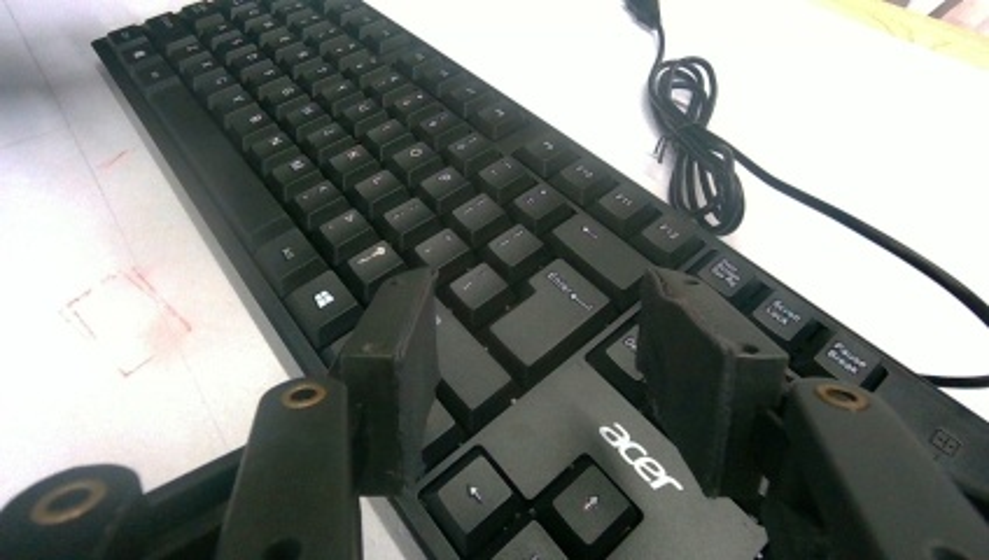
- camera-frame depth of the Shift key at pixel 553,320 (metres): 0.144
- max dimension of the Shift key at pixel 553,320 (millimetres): 35
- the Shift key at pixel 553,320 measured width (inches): 0.8
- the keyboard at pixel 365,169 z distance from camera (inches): 7.3
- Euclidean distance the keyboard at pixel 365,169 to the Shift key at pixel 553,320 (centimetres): 9.3
